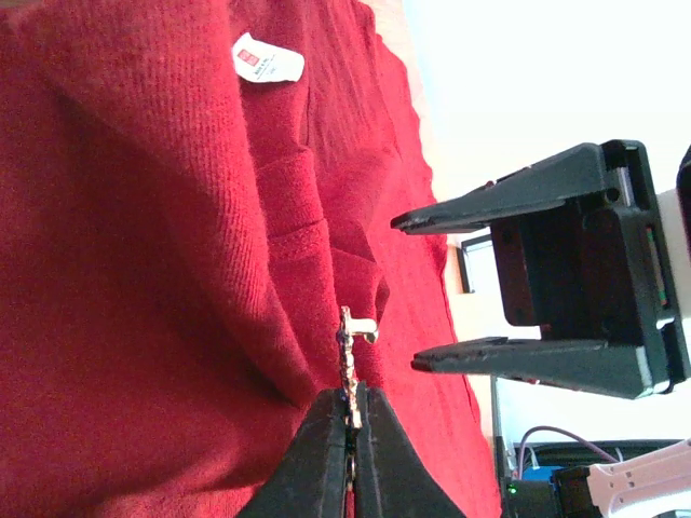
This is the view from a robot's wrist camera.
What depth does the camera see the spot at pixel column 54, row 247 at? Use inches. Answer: 3.1
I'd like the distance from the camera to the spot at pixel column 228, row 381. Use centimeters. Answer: 11.4
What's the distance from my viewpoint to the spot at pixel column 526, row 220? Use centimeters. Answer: 19.5
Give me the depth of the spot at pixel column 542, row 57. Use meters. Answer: 0.636
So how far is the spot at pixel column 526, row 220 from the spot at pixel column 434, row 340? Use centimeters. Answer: 19.6
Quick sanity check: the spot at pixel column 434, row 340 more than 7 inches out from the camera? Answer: Yes.
